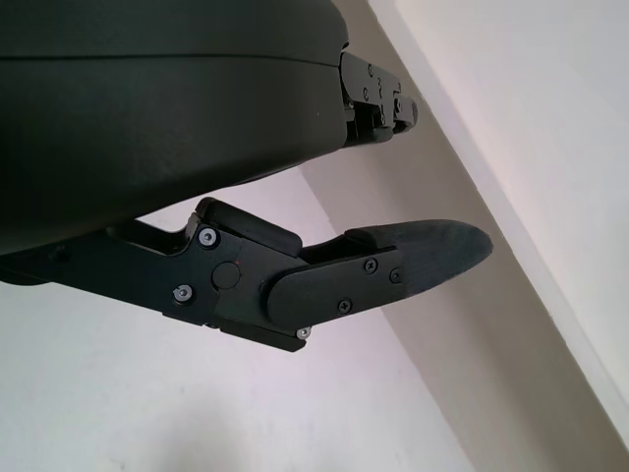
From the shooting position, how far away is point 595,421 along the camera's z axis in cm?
61.0

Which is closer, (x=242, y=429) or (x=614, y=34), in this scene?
(x=242, y=429)

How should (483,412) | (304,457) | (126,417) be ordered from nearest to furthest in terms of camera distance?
(126,417)
(304,457)
(483,412)

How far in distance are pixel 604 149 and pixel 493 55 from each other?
192 mm

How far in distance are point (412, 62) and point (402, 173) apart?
6.30 inches

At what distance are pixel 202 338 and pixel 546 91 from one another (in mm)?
524

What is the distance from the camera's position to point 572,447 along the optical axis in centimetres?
62.7

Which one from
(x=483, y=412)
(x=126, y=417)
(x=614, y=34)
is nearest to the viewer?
(x=126, y=417)

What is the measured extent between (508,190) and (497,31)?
21.4 cm

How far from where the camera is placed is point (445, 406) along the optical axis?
24.74 inches

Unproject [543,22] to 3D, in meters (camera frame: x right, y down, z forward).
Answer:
(0.297, -0.271, 0.492)

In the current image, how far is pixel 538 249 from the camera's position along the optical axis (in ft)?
1.820

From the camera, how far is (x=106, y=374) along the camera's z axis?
22.1 cm

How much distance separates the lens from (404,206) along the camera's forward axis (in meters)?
0.617

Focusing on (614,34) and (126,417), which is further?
(614,34)

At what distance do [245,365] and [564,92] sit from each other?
51.9cm

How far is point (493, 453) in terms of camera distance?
65.6 centimetres

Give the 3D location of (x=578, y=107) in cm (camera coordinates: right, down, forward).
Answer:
(34.7, -16.4, 50.1)

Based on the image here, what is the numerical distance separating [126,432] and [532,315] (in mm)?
587

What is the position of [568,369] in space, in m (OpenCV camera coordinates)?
(0.401, 0.215, 0.601)

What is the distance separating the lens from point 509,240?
1.807 feet

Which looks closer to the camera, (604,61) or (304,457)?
(304,457)

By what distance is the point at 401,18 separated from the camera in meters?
0.527
